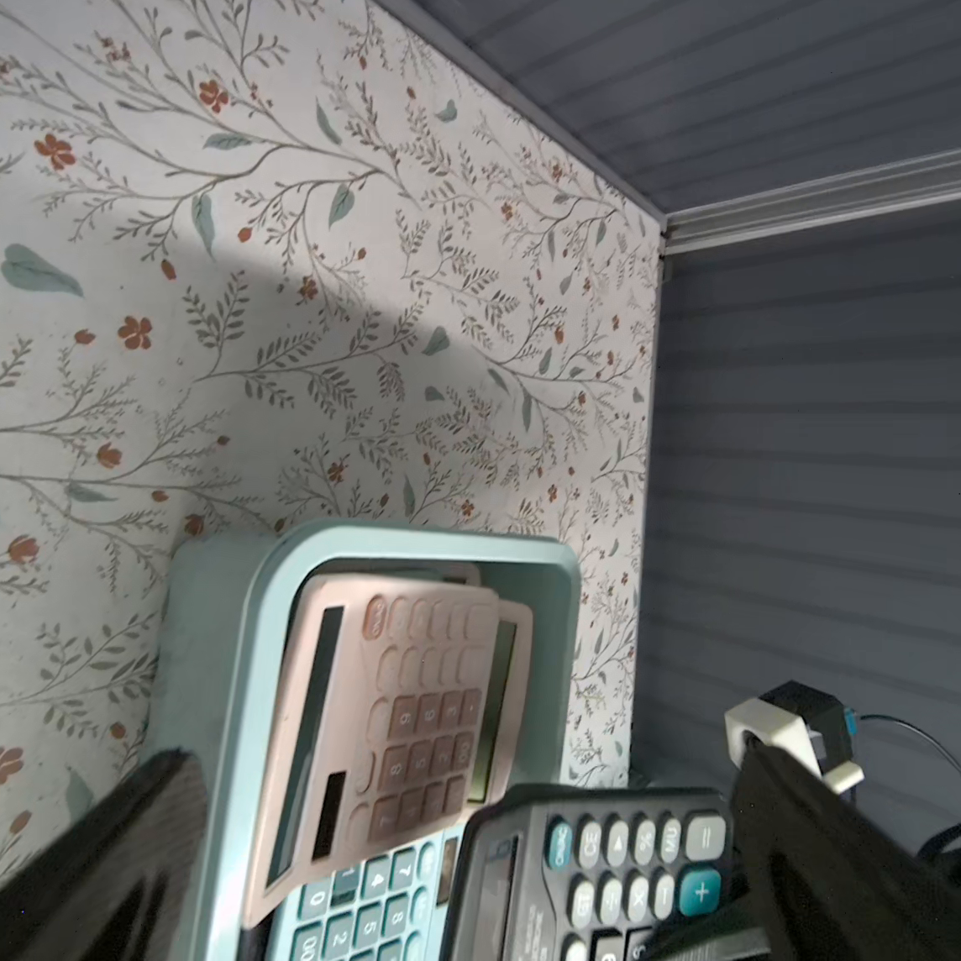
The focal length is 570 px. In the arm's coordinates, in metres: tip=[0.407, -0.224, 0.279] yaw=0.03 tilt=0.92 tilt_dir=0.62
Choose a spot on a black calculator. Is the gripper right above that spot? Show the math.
Black calculator: at (583, 868)
Spot straight below the gripper: (58, 565)
Gap right in the image ≈ 0.127 m
Gap up in the image ≈ -0.105 m
Image right, in the arm's axes = (cos(yaw), sin(yaw)) = (cos(0.03), sin(0.03)) = (1.000, 0.030)
Image up, in the arm's axes = (-sin(yaw), cos(yaw)) = (-0.030, 1.000)
Move = gap right × image right + gap up × image up = 0.127 × (1.000, 0.030) + (-0.105) × (-0.030, 1.000) = (0.130, -0.101) m
New position = tip + move = (0.407, -0.224) + (0.130, -0.101) = (0.537, -0.325) m
Distance to move = √(0.130² + (-0.101)²) = 0.165 m
Lined up (within 0.02 m)? 0.165 ≥ 0.02, so no
